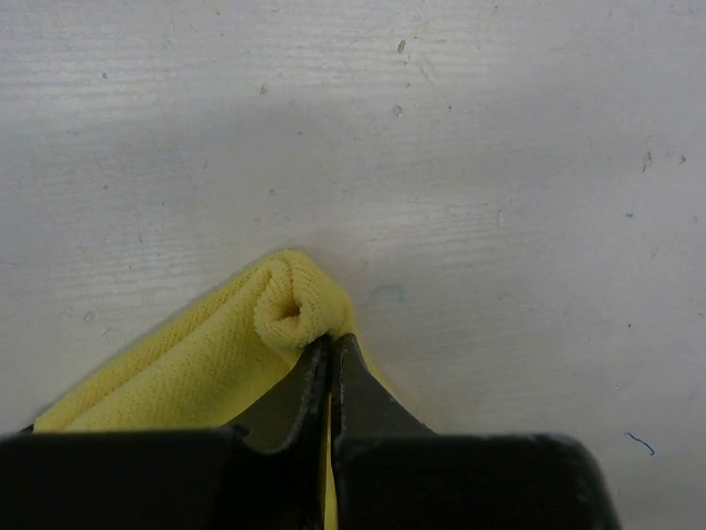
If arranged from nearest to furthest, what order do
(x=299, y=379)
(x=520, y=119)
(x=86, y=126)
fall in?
(x=299, y=379) < (x=86, y=126) < (x=520, y=119)

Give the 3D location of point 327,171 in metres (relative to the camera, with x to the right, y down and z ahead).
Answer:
(-0.011, -0.031, 0.140)

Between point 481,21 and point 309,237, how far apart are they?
3.45 inches

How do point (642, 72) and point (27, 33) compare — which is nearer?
point (27, 33)

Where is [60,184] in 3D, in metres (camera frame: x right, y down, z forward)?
(-0.090, -0.025, 0.128)

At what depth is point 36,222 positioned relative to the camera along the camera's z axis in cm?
13.0

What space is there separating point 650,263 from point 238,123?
0.17m

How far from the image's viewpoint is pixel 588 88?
0.15 metres

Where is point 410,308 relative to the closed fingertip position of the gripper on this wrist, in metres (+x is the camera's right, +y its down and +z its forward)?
(0.027, -0.010, 0.012)

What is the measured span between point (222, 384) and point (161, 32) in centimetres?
10.5

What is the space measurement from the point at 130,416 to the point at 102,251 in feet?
0.17

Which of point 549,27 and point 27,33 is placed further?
point 549,27

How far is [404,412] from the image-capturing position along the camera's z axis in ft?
0.27

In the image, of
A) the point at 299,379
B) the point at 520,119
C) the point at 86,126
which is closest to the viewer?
the point at 299,379

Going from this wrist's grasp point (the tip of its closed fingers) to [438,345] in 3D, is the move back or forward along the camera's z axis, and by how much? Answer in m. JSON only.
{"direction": "forward", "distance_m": 0.019}

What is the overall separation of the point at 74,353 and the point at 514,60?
17.6cm

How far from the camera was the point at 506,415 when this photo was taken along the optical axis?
0.18 m

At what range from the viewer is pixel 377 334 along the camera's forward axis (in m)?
0.16

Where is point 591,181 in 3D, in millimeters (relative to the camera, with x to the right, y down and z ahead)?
(85, -32, 156)

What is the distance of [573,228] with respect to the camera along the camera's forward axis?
6.34 inches

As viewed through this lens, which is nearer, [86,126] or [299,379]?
[299,379]

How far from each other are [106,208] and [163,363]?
5.1 cm

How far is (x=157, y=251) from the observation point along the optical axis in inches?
5.46

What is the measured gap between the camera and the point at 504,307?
16.7cm

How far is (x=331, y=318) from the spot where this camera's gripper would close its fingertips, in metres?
0.01

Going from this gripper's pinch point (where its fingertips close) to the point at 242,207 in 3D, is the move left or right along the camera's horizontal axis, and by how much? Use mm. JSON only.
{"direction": "left", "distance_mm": 30}

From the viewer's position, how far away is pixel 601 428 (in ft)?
0.64
